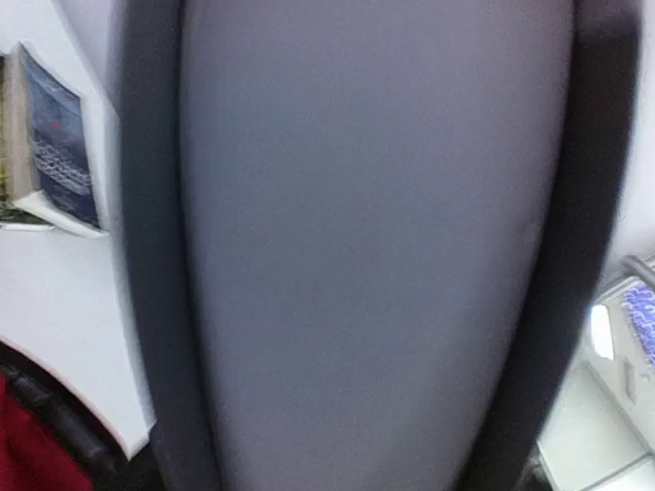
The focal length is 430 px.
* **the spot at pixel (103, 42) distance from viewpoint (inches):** 22.8
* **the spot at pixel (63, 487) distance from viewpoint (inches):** 8.4
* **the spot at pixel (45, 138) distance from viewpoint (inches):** 15.3
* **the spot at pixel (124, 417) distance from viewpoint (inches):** 15.2
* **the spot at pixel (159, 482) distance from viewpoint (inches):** 2.7
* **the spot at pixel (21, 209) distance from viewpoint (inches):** 13.6
